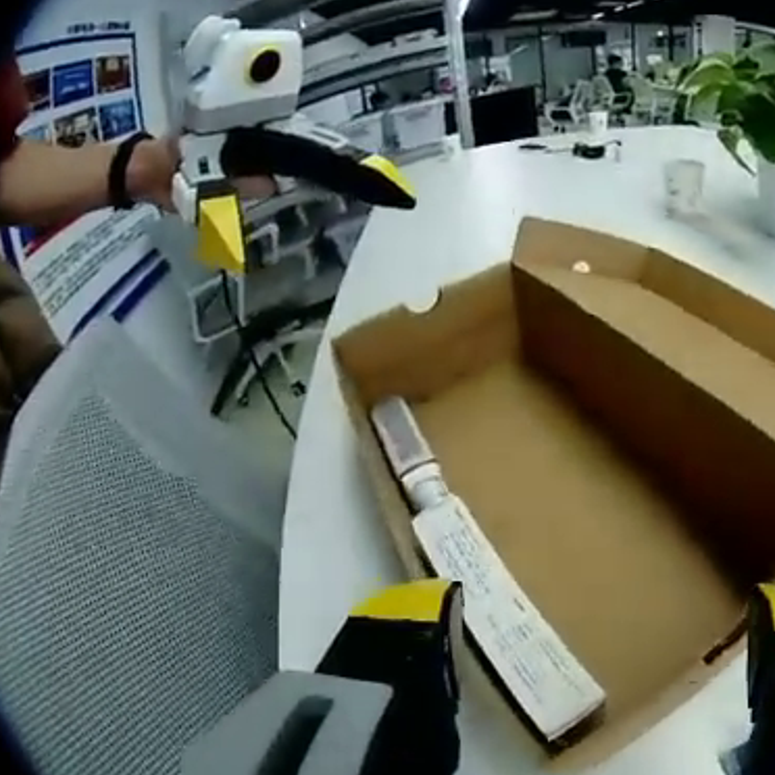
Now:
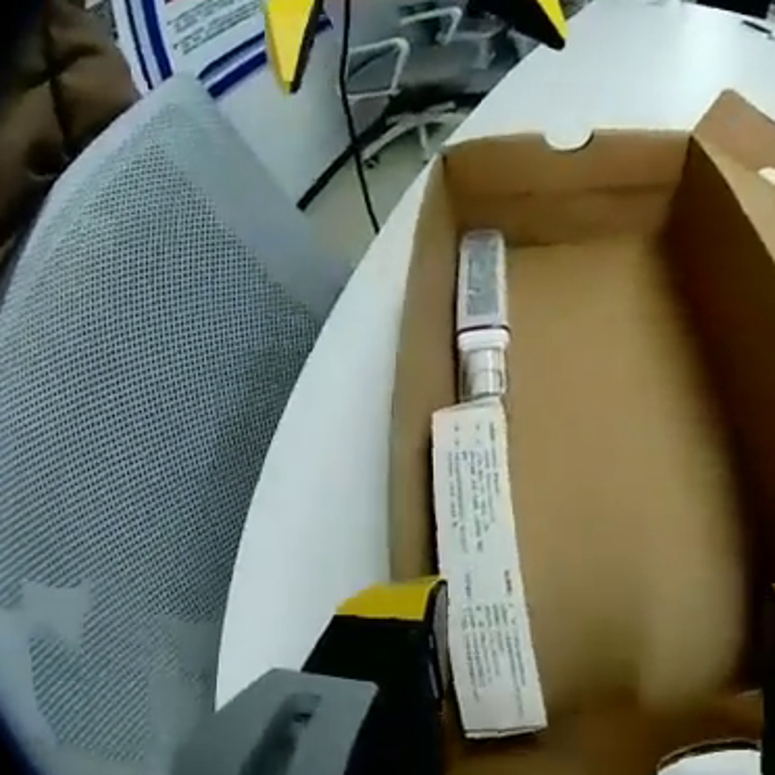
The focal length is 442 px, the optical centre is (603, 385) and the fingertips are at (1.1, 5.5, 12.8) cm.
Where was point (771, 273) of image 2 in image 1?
[616, 338]
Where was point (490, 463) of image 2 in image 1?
[468, 535]
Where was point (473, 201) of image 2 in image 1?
[369, 378]
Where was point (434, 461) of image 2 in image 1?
[426, 551]
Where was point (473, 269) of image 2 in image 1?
[391, 428]
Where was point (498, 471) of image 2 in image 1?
[477, 538]
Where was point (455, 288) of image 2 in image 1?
[382, 448]
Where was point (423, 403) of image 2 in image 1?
[403, 519]
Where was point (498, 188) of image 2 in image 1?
[384, 361]
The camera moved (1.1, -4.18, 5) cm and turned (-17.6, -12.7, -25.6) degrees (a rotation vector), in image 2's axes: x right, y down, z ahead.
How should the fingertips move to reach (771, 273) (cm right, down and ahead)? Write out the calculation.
In image 1: (616, 338)
Lens distortion: too large to triangulate
Depth by eye ≈ 18.3 cm
Right of the camera ≈ 7.5 cm
Down from the camera ≈ -5.0 cm
Offset = (right, down, depth) − fingertips = (7.5, -5.0, 18.3) − (1.1, 5.5, 12.8) = (6.4, -10.5, 5.5) cm
Would closing now pinch that exact spot? no
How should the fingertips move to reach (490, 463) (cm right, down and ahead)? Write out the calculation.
In image 1: (468, 535)
Lens distortion: small
Without the rotation = (468, 535) rotated by (17.6, 12.7, 25.6) degrees = (552, 349)
Parallax in y = 349 − 463 = -114 px
Pixels from centre = 349 − 385 = -36 px
Depth = (focal length × move down − pixels from centre × move ahead) / parallax = (442 × (-4.18) − (-36) × 5) / (-114) = (-1847.56 − (-180)) / (-114) = -1667.56 / (-114) = 14.6 cm
Right of the camera ≈ -3.9 cm
Down from the camera ≈ 2.7 cm
Offset = (right, down, depth) − fingertips = (-3.9, 2.7, 14.6) − (1.1, 5.5, 12.8) = (-5.0, -2.8, 1.8) cm
Would closing now pinch that exact spot? no
